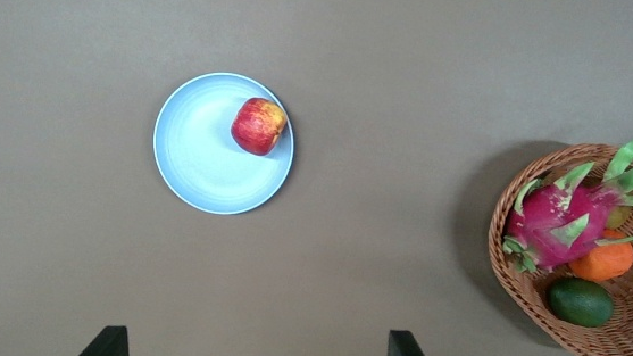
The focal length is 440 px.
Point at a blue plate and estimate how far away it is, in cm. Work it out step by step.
Pixel: (205, 155)
Edges: (223, 73), (223, 213)
Apparent span = 213 − 73 = 140 px
True span ≈ 19.8 cm
Distance = focal length × true span ÷ apparent span = 440 × 19.8 ÷ 140 = 62.2 cm
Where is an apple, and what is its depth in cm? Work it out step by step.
Pixel: (258, 126)
Edges: (244, 150), (273, 101)
Apparent span = √((273 − 244)² + (150 − 101)²) = 57 px
True span ≈ 7.4 cm
Distance = focal length × true span ÷ apparent span = 440 × 7.4 ÷ 57 = 57.1 cm
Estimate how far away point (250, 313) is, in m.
0.689
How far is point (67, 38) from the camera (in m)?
0.630
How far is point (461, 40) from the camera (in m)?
0.606
